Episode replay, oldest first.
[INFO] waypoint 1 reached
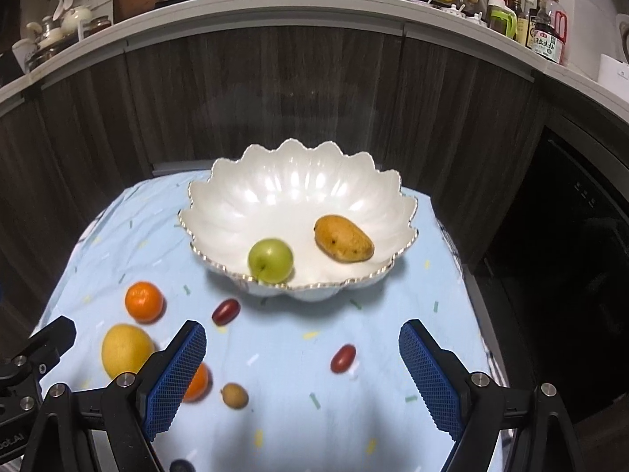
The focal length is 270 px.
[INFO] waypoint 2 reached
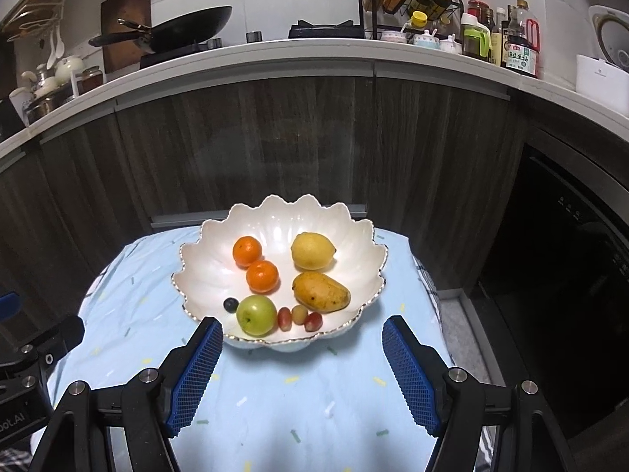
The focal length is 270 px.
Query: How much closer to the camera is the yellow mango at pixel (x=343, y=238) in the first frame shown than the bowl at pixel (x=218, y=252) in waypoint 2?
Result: 11 centimetres
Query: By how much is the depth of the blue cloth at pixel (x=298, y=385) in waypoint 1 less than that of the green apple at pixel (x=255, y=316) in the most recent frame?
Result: 8 centimetres
